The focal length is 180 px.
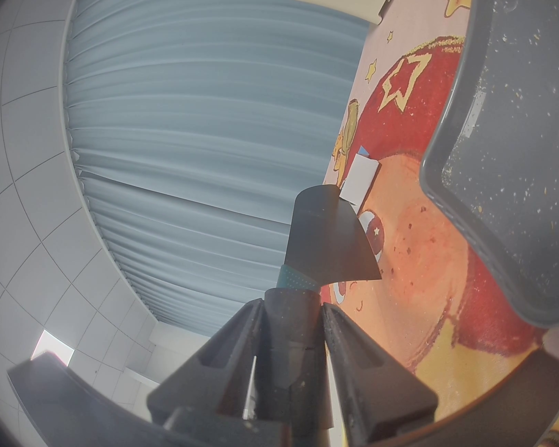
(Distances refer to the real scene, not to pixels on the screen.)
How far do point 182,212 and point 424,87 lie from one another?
4.428 ft

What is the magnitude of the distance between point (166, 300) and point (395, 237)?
2898mm

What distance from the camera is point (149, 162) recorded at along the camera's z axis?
3.170ft

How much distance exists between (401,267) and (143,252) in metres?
2.13

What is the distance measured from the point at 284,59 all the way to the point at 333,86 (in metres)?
0.25

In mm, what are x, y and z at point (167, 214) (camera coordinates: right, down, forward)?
(-830, -55, 1209)

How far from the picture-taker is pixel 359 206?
19.3cm

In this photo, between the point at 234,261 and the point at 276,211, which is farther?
the point at 234,261

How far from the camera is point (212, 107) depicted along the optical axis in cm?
76.6

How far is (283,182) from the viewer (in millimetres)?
972

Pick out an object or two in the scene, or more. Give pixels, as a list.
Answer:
- dark grey tray (535, 142)

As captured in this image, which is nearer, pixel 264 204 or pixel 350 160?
pixel 350 160

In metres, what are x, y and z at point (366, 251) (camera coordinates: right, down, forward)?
(0.057, 0.019, 0.109)

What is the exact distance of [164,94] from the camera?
2.381 feet

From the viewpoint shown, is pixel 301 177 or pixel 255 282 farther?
pixel 255 282

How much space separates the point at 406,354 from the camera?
8.1 cm

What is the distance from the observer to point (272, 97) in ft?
2.33

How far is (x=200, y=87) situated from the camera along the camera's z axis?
701 millimetres
